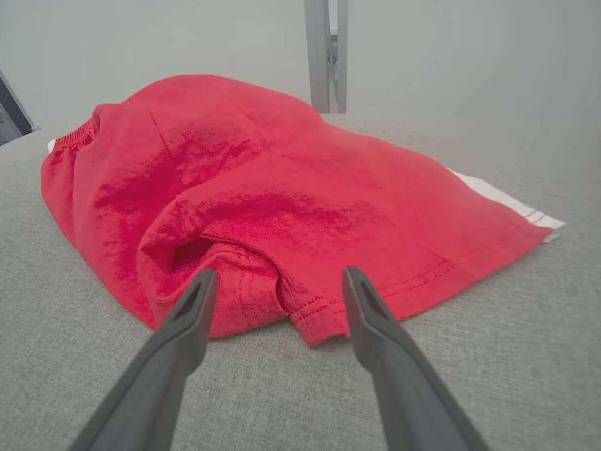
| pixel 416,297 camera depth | 150 millimeters |
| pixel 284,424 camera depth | 119 millimeters |
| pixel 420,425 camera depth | 59 millimeters |
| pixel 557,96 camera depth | 533 millimeters |
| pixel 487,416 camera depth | 116 millimeters |
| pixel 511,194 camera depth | 219 millimeters |
